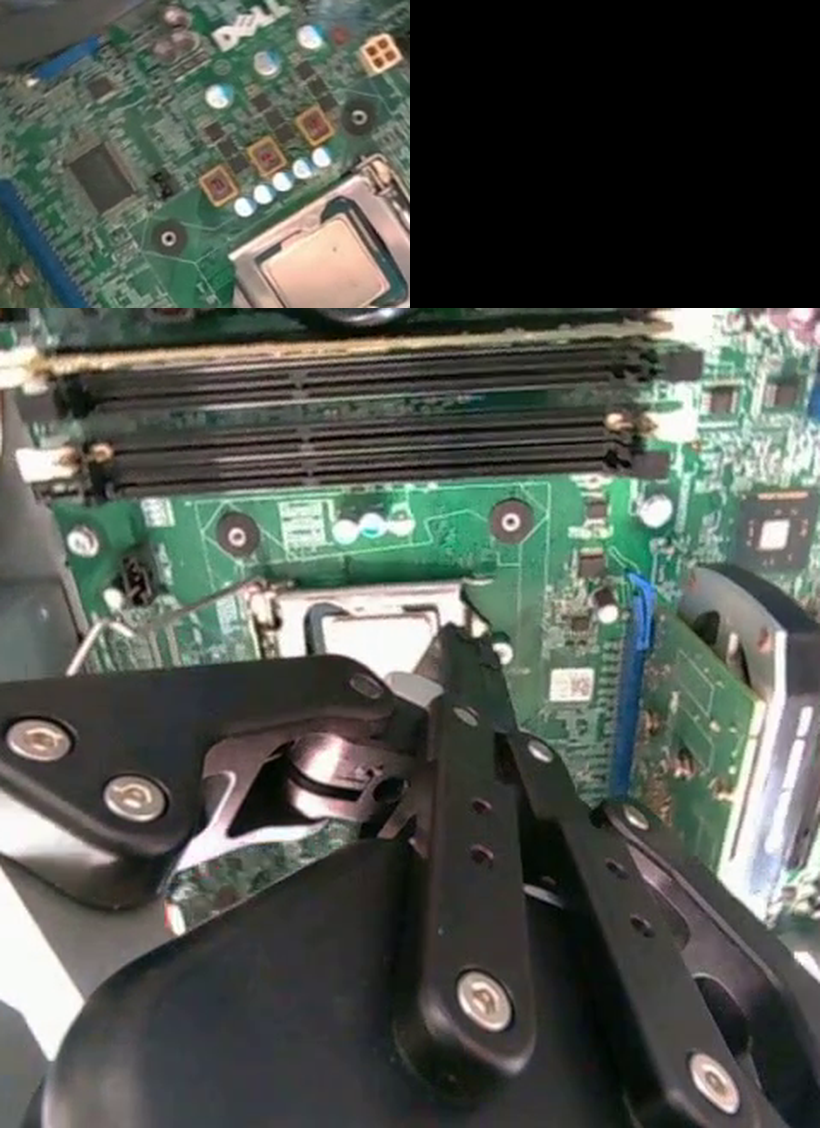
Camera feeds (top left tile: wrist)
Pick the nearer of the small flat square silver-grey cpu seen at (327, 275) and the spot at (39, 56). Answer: The spot at (39, 56).
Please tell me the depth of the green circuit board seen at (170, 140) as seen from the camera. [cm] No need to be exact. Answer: Around 21 centimeters.
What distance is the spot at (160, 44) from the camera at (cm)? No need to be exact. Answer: Around 19 centimeters.
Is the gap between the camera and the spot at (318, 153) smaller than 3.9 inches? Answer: No.
